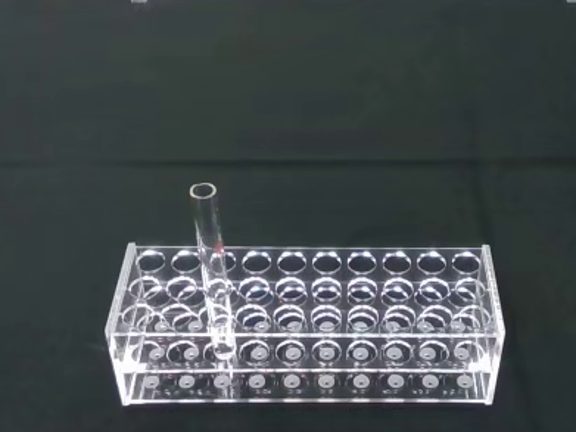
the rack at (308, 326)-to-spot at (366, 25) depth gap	39.4 centimetres
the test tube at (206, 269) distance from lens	58.3 centimetres
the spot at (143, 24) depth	100.3 centimetres
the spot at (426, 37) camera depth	97.0 centimetres
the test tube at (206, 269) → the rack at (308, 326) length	7.8 centimetres
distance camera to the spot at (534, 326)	65.4 centimetres
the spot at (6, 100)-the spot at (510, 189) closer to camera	The spot at (510, 189)
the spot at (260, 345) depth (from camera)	60.0 centimetres
